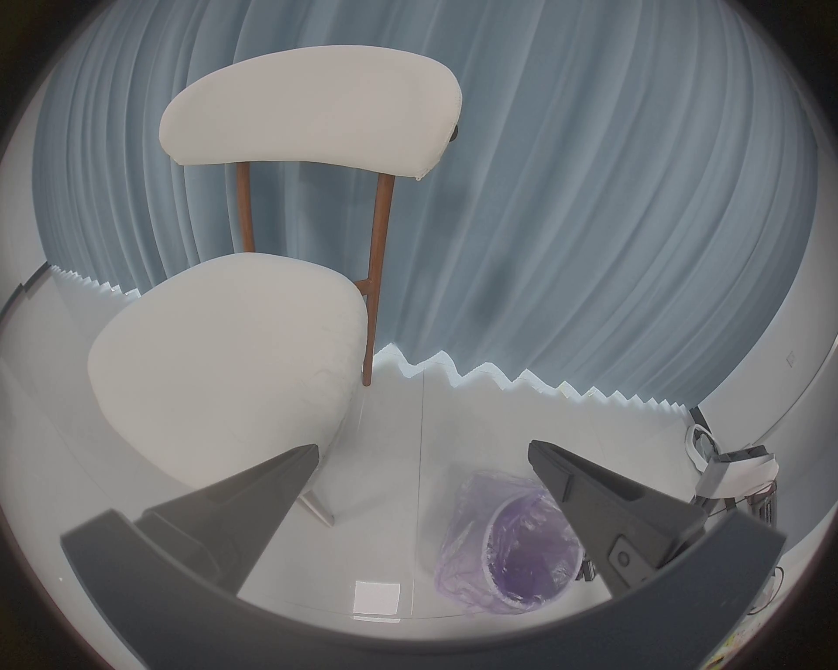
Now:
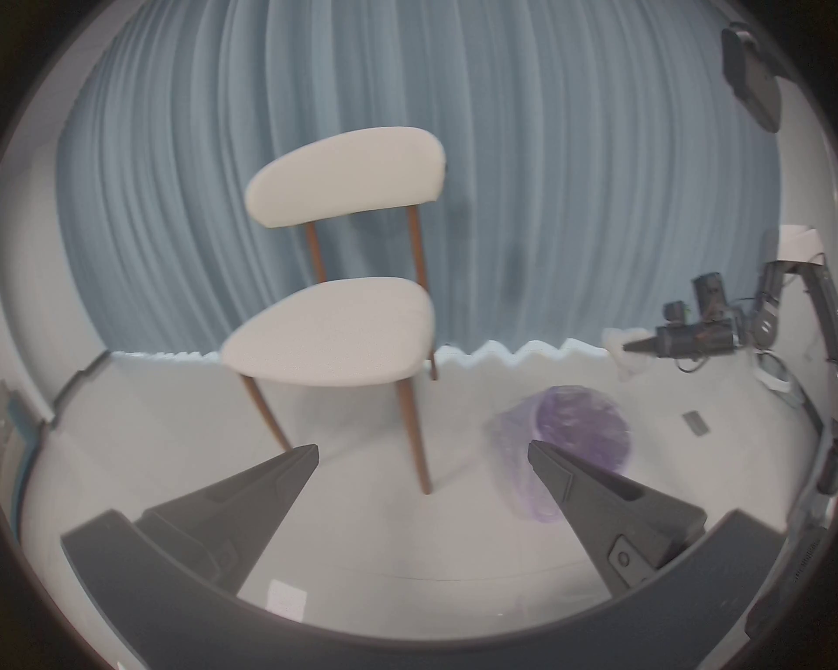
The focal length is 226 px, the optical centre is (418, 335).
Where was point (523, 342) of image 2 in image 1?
[477, 364]
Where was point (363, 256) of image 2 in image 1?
[310, 220]
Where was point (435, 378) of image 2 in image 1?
[367, 384]
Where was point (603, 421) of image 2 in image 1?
[534, 510]
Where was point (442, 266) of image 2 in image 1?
[409, 257]
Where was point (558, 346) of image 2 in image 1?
[512, 377]
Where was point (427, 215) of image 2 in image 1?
[405, 193]
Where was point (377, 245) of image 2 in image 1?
[332, 209]
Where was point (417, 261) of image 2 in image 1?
[373, 254]
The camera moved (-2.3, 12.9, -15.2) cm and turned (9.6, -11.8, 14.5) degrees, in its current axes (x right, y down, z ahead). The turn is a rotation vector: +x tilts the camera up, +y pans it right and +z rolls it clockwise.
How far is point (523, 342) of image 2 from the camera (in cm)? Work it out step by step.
In image 1: (477, 364)
Lens distortion: small
Corrected for the turn = (477, 364) rotated by (-9.6, 11.8, -14.5) degrees = (544, 383)
Shift in y = 383 - 342 = 41 px
Pixels from centre = 383 - 335 = 48 px
Depth = (focal length × move down - pixels from centre × move ahead) / shift = (226 × 12.9 - 48 × (-15.2)) / 41 = (2915.4 - (-729.6)) / 41 = 3645 / 41 = 88.9 cm
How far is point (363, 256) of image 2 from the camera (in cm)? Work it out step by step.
In image 1: (310, 220)
Lens distortion: too large to triangulate
Estimated depth ≈ 71.2 cm
